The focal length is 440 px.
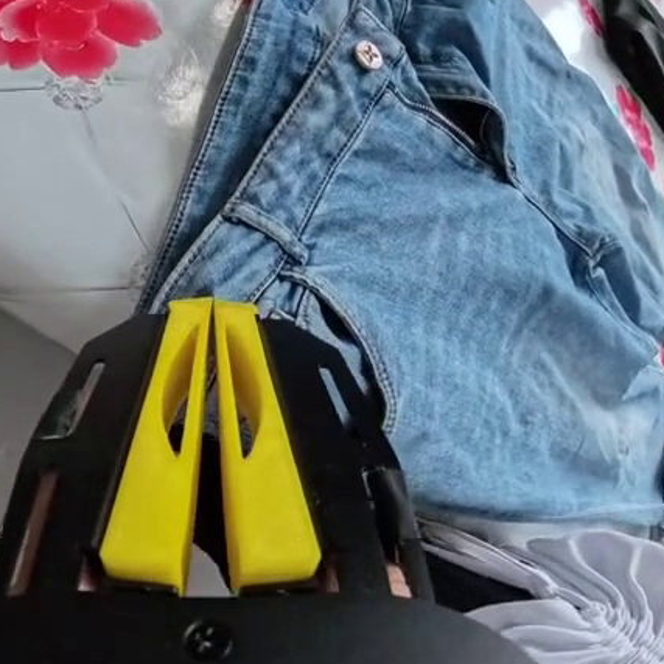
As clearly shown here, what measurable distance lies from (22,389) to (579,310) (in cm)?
111.4

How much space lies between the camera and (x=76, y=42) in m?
0.189

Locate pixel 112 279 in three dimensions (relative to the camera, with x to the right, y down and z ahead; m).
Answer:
(-0.116, -0.028, 0.212)

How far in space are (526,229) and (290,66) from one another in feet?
0.757

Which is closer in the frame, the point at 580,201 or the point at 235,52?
the point at 235,52

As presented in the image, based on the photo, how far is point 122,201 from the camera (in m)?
0.210

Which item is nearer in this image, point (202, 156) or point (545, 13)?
point (202, 156)

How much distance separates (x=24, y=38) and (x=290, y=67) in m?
0.164

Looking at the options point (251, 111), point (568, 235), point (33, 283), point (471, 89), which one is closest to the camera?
point (33, 283)

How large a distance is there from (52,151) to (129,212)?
56 mm

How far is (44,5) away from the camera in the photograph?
17.5cm

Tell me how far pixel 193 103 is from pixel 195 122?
0.013m

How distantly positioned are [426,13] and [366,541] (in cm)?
37.9

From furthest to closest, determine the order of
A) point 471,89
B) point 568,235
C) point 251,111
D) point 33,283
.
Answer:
point 568,235 > point 471,89 > point 251,111 > point 33,283

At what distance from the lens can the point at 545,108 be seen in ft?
1.406

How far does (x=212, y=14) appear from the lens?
0.234m

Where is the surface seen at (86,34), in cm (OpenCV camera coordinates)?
(-13.6, -17.8, 19.2)

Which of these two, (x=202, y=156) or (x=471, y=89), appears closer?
(x=202, y=156)

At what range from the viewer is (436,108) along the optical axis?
302 millimetres

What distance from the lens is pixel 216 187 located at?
0.226 meters

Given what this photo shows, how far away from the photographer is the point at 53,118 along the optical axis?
186mm

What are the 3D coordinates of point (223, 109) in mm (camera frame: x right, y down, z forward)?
(-58, -128, 225)

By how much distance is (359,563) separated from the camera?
0.219 ft
